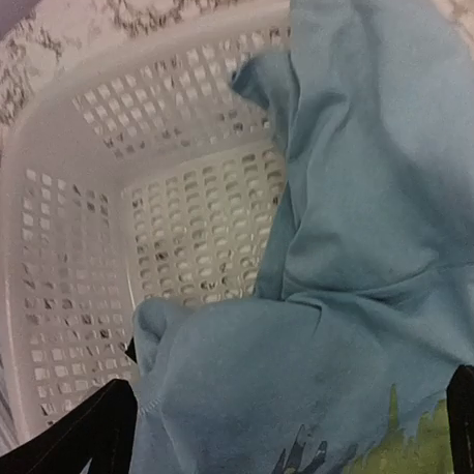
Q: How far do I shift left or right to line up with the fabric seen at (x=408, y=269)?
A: 6.0 cm right
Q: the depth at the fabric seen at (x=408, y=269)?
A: Approximately 16.2 cm
